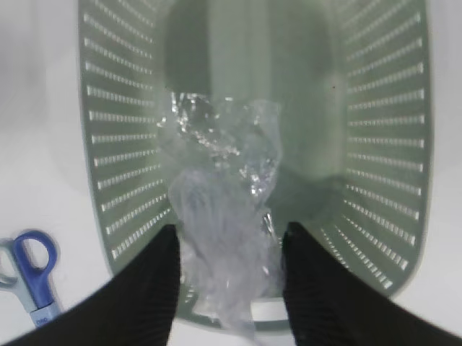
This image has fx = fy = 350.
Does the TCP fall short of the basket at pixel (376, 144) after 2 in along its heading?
Yes
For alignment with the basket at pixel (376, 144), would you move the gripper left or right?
Right
